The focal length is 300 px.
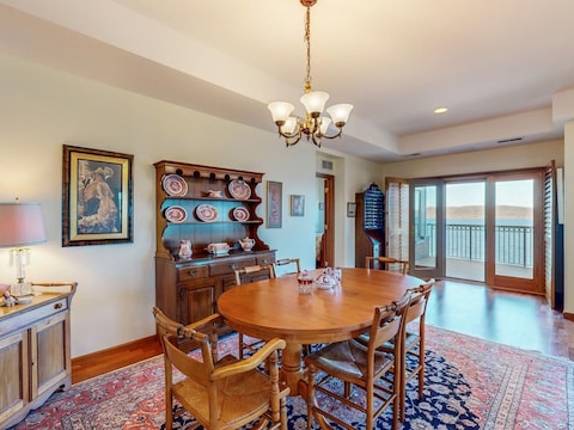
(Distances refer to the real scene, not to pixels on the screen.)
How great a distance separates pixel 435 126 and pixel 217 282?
14.4 feet

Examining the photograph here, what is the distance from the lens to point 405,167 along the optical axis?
259 inches

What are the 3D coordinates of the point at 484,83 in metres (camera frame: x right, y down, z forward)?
(2.23, -1.50, 3.58)

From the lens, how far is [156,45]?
2.31 meters

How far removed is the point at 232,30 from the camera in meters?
2.43

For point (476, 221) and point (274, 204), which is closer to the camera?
point (274, 204)

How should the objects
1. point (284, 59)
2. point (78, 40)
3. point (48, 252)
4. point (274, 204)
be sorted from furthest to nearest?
point (274, 204), point (284, 59), point (48, 252), point (78, 40)

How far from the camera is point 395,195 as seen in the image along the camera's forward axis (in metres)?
6.28

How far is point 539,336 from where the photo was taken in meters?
3.48

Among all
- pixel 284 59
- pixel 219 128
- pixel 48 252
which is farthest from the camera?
pixel 219 128

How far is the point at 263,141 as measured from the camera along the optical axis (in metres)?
4.25

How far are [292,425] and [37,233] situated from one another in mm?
2130

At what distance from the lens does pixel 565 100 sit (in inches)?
154

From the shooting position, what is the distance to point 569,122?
4.02 metres

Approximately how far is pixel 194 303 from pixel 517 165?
5.69 metres

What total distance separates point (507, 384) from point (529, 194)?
4.24m

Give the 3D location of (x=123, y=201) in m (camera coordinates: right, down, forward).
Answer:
(-1.58, -0.13, 2.85)

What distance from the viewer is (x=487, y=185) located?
5773 mm

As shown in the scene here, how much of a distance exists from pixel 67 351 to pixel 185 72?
2.37 metres

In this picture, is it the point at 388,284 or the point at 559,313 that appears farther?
the point at 559,313

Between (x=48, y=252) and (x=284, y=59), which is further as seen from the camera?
(x=284, y=59)

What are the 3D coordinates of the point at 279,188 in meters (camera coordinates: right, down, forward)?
(-0.13, -0.40, 4.47)

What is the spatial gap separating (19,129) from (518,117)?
19.9ft
